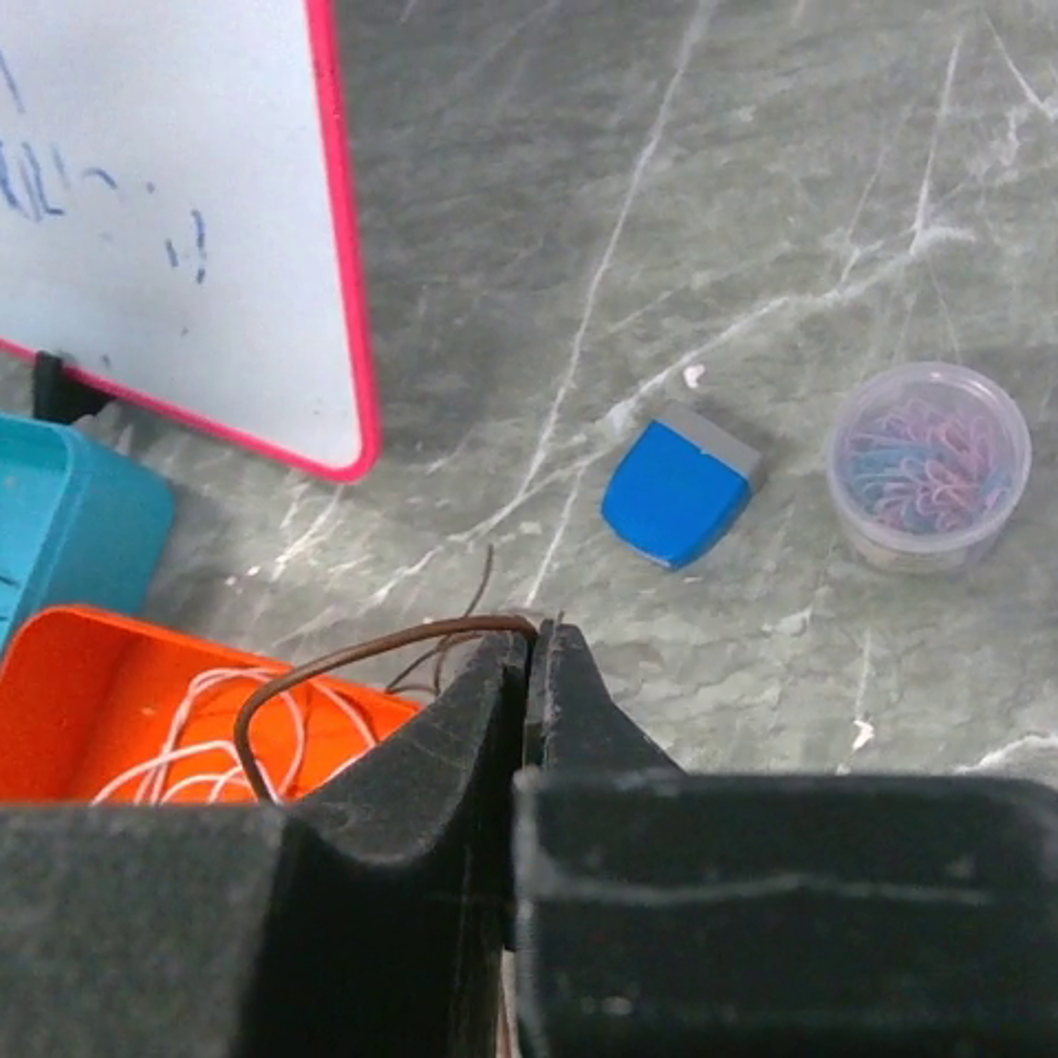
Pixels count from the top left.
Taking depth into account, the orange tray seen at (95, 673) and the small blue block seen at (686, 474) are 249 millimeters apart.
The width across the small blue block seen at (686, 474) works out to 45 millimeters.
